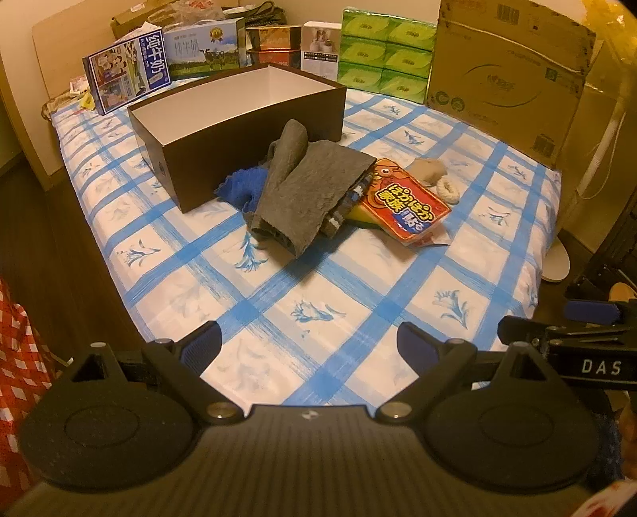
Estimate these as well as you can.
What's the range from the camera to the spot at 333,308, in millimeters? It's about 324 mm away.
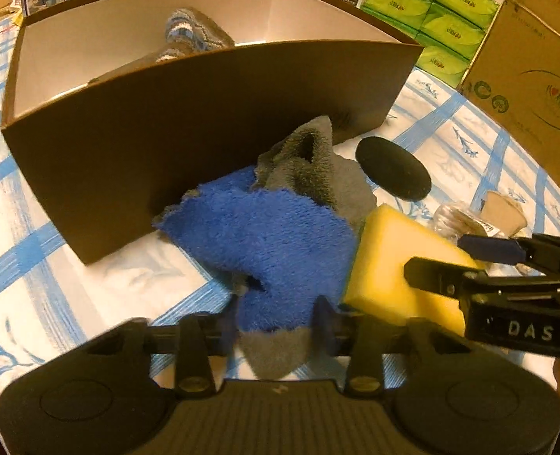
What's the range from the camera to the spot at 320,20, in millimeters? It's about 302 mm away.
